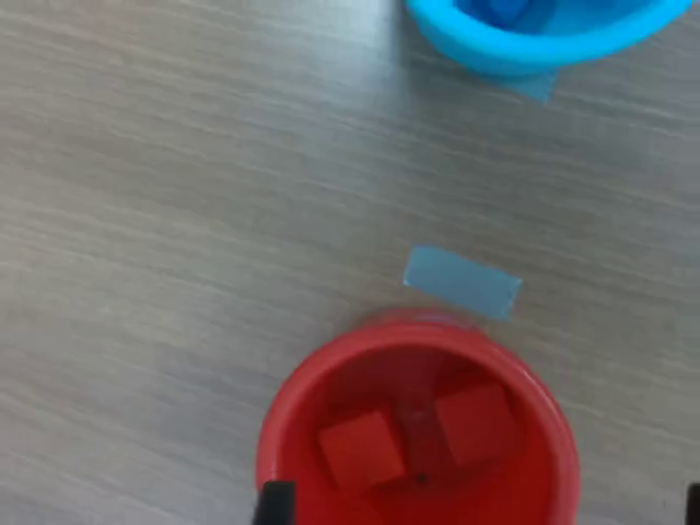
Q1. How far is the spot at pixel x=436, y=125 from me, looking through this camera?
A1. 25.5 centimetres.

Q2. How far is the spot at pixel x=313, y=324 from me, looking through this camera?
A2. 27.1 centimetres.

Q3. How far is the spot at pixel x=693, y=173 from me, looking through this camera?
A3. 24.7 centimetres.

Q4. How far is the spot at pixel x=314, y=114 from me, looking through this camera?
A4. 25.9 centimetres.

